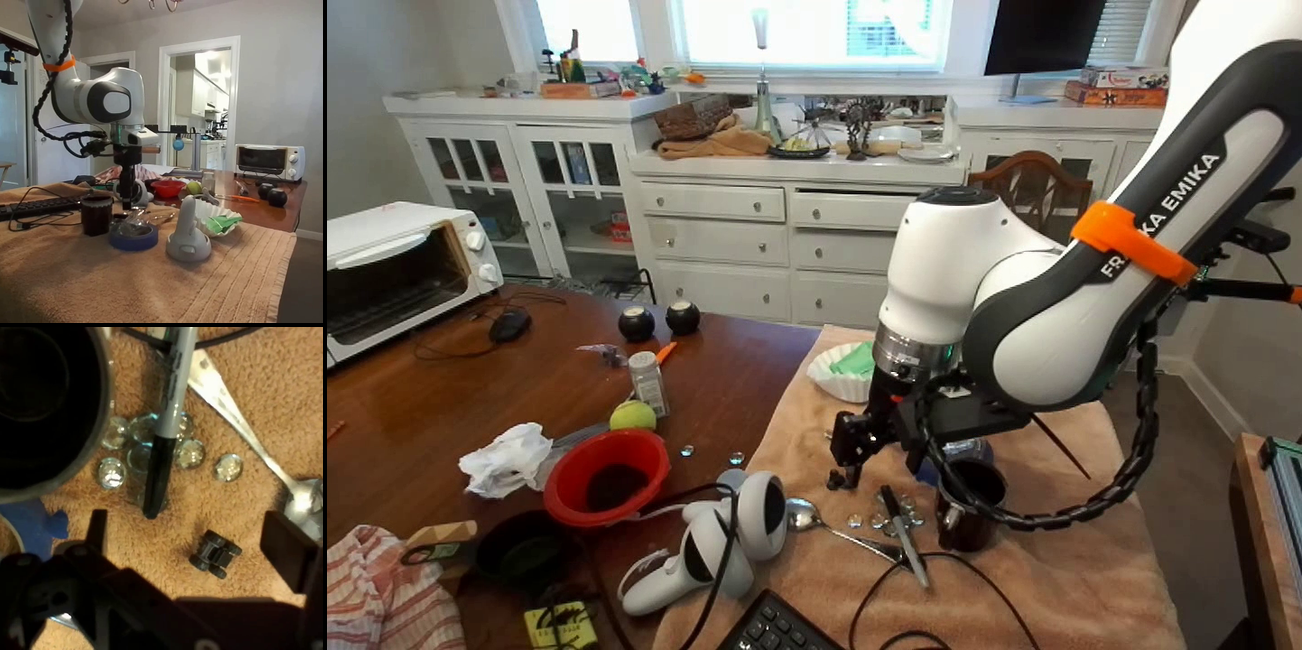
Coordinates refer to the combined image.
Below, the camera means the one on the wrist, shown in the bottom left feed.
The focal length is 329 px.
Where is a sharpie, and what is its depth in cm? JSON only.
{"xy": [174, 394], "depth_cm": 16.8}
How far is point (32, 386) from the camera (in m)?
0.171
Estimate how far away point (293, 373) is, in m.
0.187
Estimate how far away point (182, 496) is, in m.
0.206
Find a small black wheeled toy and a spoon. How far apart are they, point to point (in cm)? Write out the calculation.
Small black wheeled toy: pixel (214, 553), depth ≈ 21.5 cm
Spoon: pixel (241, 423), depth ≈ 19.2 cm
Gap across the image ≈ 8.1 cm
Depth gap = 21.5 - 19.2 = 2.3 cm
Total distance = sqrt(gap across the image^2 + depth gap^2) = sqrt(8.1^2 + 2.3^2) = 8.4 cm
